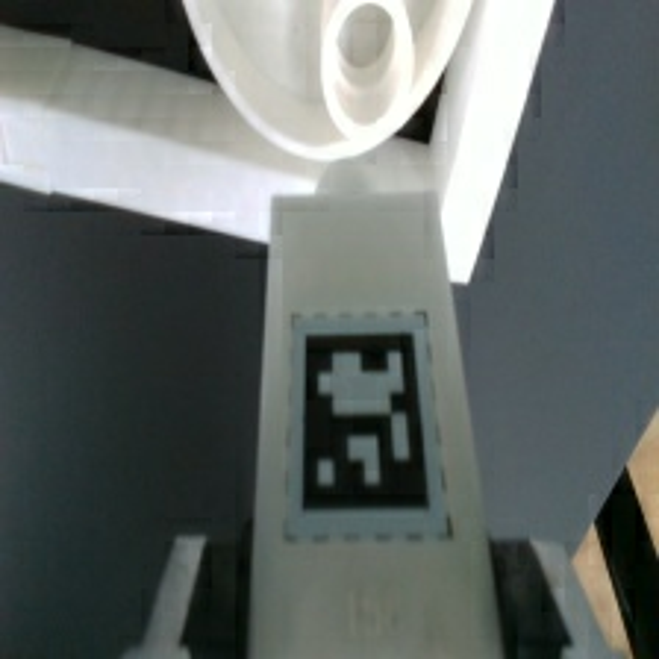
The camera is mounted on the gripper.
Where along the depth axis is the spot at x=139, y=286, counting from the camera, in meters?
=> The spot at x=139, y=286 sits about 0.233 m away.
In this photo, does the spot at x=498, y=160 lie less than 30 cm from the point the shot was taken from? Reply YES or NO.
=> YES
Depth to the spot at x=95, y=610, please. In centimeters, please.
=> Somewhere near 34.5 cm.
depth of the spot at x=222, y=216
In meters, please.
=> 0.186 m from the camera.
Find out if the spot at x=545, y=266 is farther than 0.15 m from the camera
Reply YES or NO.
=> YES
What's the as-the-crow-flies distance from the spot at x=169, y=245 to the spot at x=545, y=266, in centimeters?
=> I'd say 18.8 cm.
